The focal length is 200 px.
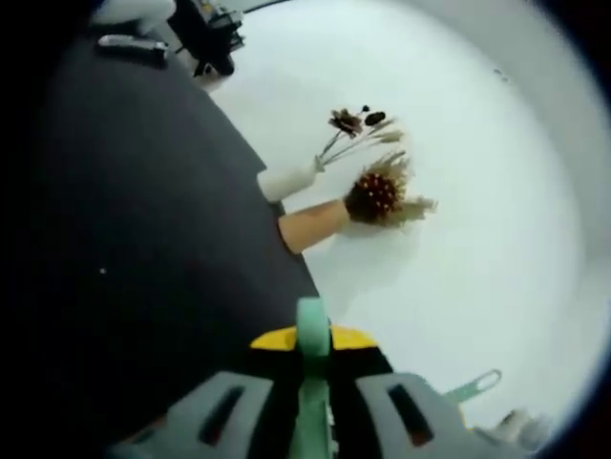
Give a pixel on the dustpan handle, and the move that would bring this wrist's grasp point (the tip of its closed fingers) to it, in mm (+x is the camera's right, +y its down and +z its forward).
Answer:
[311,382], offset (1, 28, -41)

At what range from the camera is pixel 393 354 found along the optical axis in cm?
47.1

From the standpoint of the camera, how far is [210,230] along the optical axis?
15.5 centimetres

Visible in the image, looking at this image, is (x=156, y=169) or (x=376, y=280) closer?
(x=156, y=169)

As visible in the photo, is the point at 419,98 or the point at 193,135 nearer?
the point at 193,135

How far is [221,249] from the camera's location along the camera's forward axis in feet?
0.530

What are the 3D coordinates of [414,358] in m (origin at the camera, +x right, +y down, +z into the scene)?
(0.298, 0.376, 0.459)

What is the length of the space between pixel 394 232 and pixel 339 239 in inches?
6.08

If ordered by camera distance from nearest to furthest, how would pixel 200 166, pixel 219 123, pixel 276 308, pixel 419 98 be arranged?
pixel 200 166 < pixel 276 308 < pixel 219 123 < pixel 419 98

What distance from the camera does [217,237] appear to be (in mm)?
161

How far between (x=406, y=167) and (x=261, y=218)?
0.387m

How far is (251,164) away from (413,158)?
0.470 metres

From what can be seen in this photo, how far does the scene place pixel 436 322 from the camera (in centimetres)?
46.6

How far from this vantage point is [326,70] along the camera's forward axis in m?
0.621

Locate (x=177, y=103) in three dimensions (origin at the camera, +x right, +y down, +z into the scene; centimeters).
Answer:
(-15.1, -14.0, 14.6)

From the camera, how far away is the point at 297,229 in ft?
1.301

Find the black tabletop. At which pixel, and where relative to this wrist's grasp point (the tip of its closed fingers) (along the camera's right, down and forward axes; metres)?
(143, 249), offset (-0.089, -0.041, -0.047)

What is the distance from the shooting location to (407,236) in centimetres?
51.3

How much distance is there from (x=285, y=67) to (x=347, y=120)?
2.032 feet
